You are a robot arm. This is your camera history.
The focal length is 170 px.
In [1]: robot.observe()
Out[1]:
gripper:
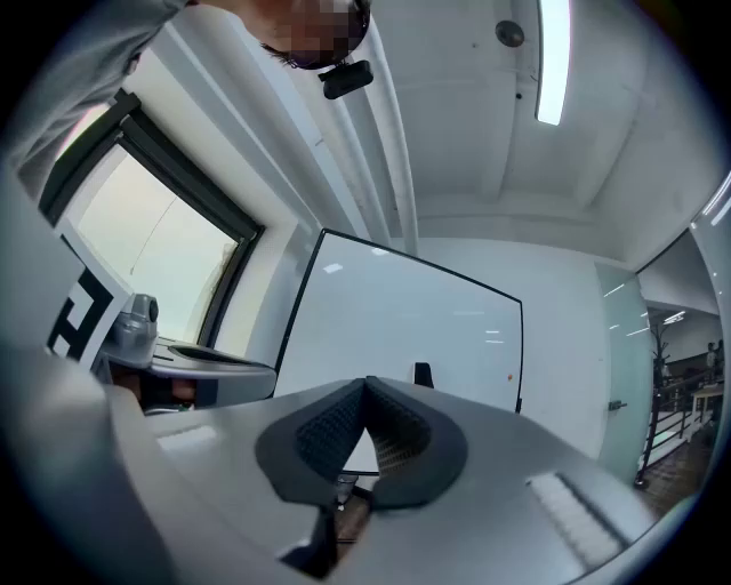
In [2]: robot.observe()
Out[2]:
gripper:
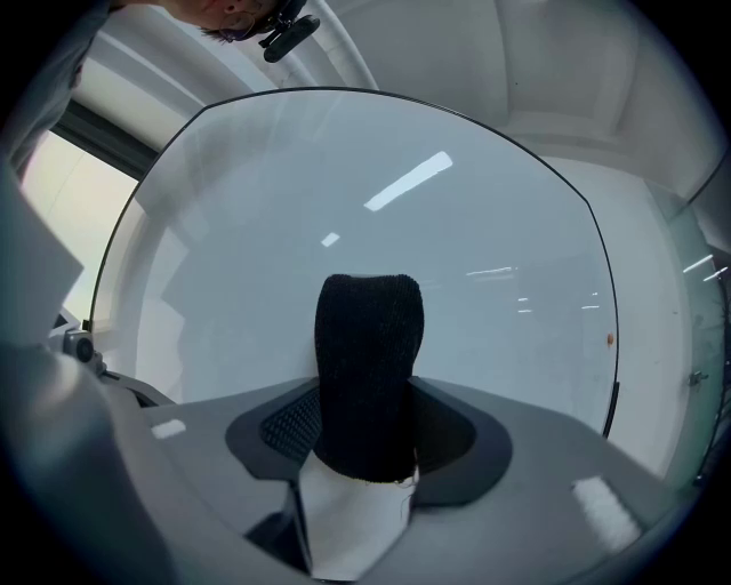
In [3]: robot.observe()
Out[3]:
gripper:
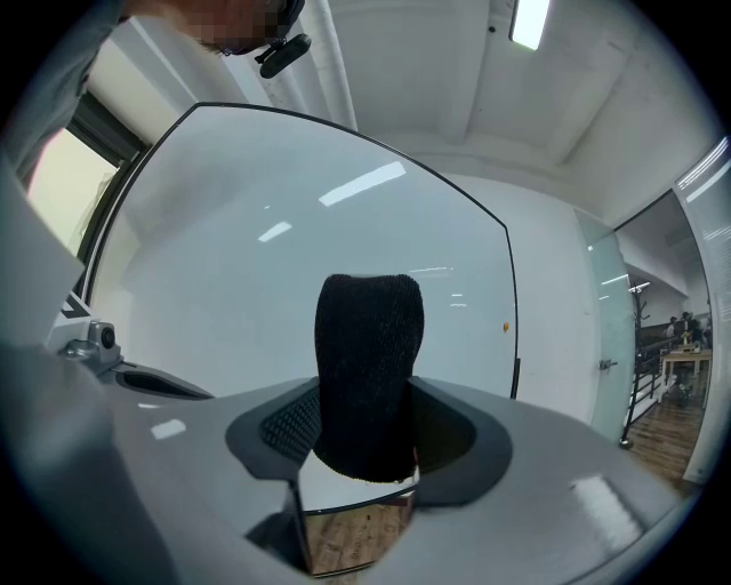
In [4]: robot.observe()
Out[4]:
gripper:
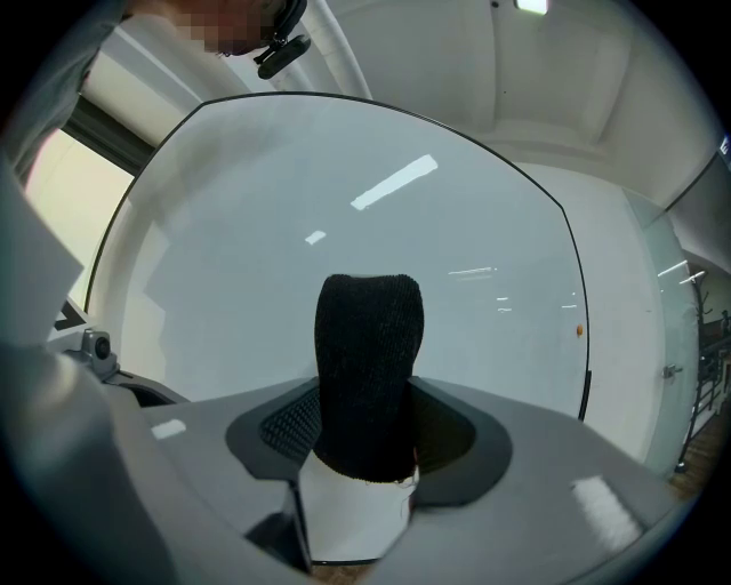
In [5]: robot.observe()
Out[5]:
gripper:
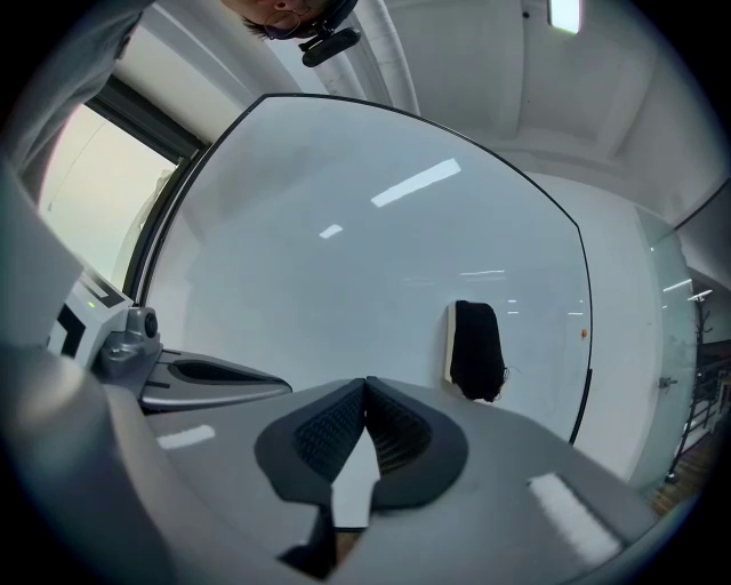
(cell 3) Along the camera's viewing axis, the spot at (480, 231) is 54 cm out.
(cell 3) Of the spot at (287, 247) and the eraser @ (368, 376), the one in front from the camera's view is the eraser @ (368, 376).
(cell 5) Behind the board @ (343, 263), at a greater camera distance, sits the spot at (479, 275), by 4 cm.
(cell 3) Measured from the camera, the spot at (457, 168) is 134 cm away.
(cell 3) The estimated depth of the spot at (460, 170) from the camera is 132 cm.
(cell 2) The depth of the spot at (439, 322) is 15 cm.
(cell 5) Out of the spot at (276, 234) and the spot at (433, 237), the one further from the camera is the spot at (433, 237).
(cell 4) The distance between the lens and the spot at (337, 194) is 21 cm.
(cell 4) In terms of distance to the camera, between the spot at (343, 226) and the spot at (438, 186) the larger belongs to the spot at (438, 186).
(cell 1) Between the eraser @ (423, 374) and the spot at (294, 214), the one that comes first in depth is the eraser @ (423, 374).
